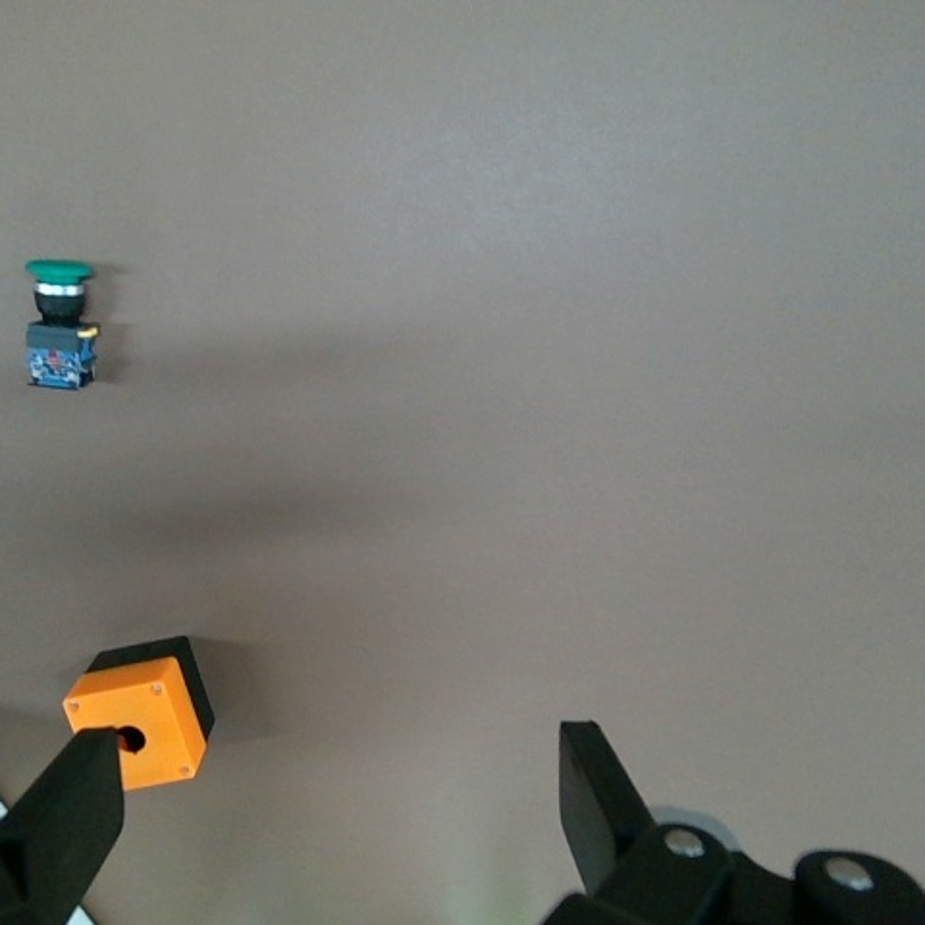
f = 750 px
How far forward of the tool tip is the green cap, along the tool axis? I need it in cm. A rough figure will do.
around 30 centimetres
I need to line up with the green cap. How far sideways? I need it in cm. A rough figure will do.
19 centimetres to the left
